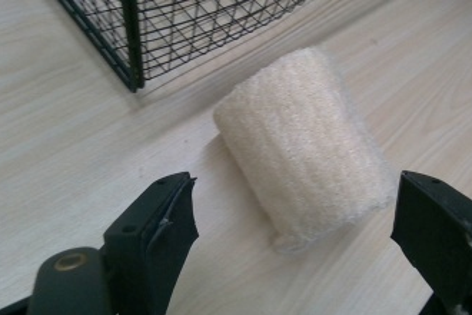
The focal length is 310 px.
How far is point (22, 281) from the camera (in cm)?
13.1
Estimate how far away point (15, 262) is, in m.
0.133
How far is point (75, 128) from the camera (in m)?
0.158
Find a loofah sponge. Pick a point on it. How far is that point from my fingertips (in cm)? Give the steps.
Where the fingertips would meet: at (291, 192), depth ≈ 11.4 cm
Loofah sponge: at (305, 151), depth ≈ 12.8 cm
Ahead = object depth - fingertip depth = 12.8 - 11.4 = 1.4 cm
Right of the fingertips ≈ 0.7 cm
Down from the fingertips ≈ -1.6 cm
Total distance = √(ahead² + right² + down²) = √(1.4² + 0.7² + (-1.6)²) = 2.2 cm
